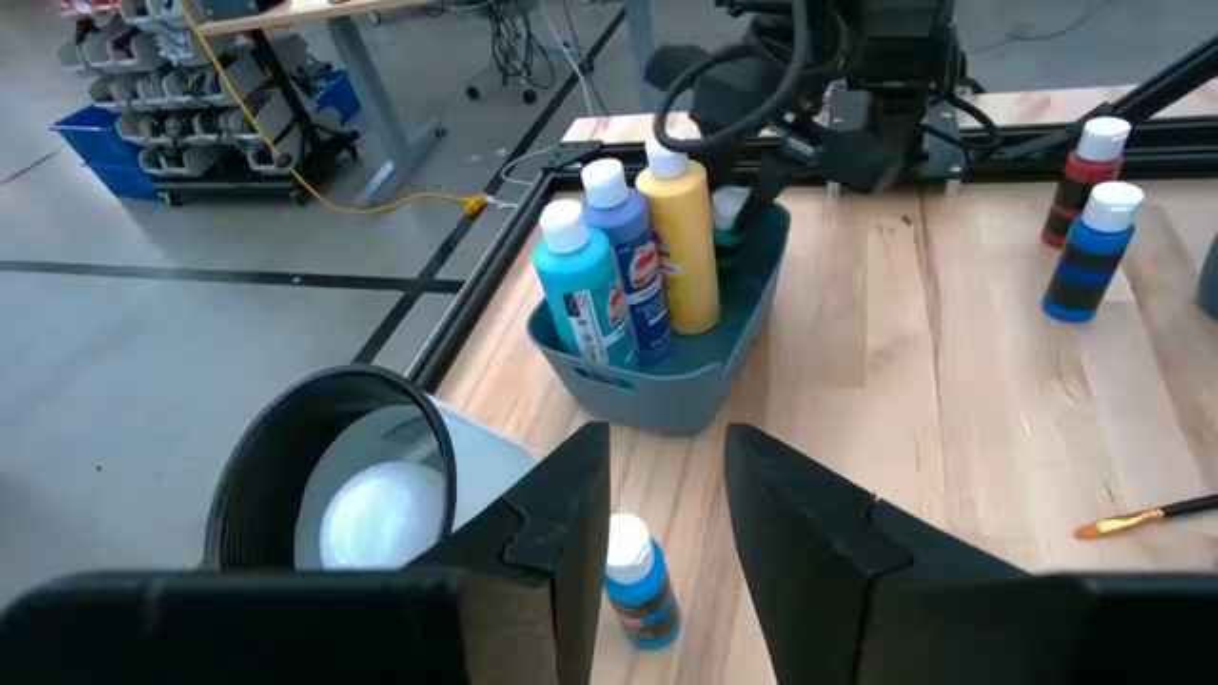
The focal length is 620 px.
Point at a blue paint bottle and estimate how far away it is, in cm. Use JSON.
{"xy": [1100, 229], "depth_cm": 39.8}
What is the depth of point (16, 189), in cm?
355.3
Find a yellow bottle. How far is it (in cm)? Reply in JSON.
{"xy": [670, 181], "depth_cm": 41.4}
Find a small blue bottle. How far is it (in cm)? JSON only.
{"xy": [636, 571], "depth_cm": 28.8}
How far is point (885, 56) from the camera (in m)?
0.525
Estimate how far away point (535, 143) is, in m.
2.796
